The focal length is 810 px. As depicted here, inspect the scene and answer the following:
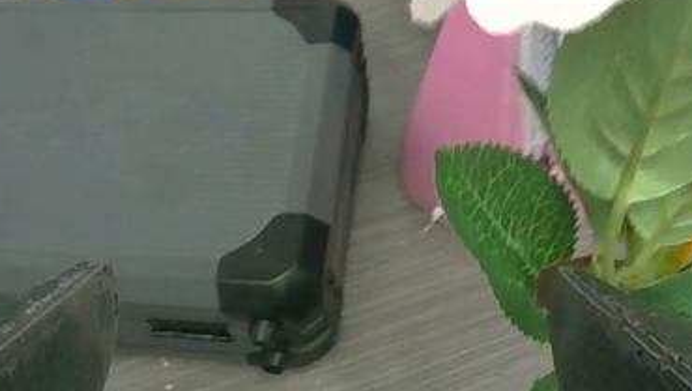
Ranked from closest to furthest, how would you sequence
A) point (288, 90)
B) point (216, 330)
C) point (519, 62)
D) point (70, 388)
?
point (70, 388), point (519, 62), point (216, 330), point (288, 90)

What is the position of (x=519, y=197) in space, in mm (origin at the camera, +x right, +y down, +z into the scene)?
(31, 0, 146)

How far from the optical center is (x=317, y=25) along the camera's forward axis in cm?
47.2

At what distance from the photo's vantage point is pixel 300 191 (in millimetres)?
416

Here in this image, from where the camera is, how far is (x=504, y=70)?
388mm

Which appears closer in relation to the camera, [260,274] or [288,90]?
[260,274]

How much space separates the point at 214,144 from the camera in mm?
438

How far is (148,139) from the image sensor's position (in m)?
0.446

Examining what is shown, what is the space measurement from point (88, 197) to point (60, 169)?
0.090ft

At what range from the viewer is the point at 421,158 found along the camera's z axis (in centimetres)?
48.6

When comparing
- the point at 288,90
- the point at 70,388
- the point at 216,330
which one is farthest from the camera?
the point at 288,90

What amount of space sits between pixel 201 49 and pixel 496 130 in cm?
18.1

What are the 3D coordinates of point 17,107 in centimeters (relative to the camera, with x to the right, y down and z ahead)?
(-19.1, -5.1, 46.9)

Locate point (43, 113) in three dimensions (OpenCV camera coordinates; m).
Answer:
(-0.174, -0.048, 0.465)

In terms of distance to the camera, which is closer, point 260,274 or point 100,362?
point 100,362

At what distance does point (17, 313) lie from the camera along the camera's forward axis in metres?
0.117

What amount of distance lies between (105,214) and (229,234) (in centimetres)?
6.9

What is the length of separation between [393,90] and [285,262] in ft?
0.722

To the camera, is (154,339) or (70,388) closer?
(70,388)

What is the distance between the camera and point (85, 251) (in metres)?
0.412

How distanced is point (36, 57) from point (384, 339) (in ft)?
0.885

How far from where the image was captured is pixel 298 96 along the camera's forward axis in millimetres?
449

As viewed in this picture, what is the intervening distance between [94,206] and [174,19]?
5.24 inches
